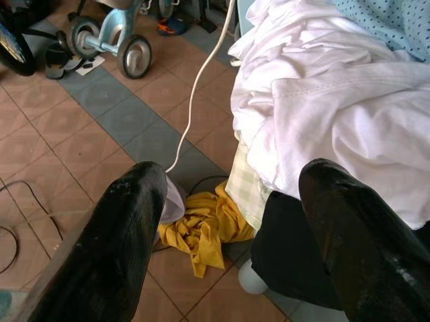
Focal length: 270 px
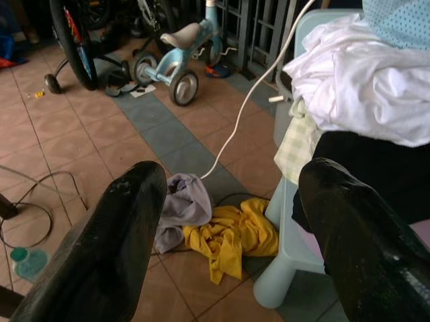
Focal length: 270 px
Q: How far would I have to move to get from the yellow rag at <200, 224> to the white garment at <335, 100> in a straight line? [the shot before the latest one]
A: 65.8 centimeters
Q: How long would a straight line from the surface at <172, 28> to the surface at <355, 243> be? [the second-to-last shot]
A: 128.7 centimeters
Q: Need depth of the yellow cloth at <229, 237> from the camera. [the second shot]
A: 79.1 centimeters
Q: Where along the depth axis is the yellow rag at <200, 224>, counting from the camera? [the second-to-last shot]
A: 77.4 centimeters
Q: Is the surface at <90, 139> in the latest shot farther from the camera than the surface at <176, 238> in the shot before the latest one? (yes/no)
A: yes
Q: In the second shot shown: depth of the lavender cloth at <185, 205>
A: 86.2 centimeters
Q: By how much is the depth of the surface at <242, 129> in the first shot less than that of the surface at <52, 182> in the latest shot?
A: 76.6 centimeters
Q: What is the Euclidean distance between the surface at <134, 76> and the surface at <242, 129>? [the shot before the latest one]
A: 95.4 centimeters
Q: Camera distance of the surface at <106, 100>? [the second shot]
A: 130.0 centimeters
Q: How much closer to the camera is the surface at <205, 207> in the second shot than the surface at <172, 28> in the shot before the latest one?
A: 33.8 centimeters
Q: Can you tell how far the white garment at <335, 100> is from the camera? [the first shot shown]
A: 16.8 centimeters
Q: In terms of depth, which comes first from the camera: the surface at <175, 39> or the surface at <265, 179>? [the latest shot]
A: the surface at <265, 179>
